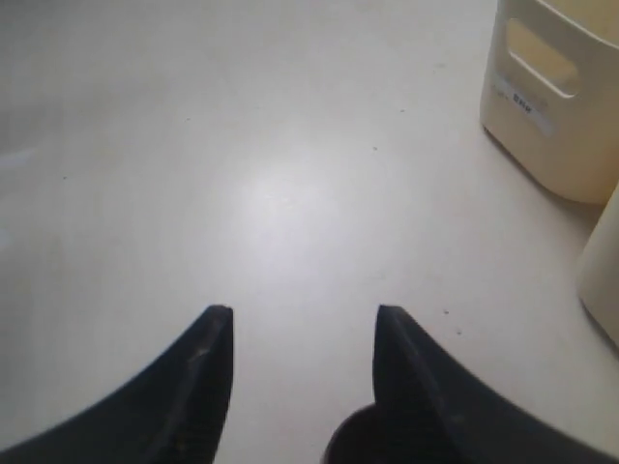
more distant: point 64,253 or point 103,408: point 64,253
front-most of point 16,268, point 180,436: point 180,436
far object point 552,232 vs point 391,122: point 391,122
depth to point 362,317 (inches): 13.4
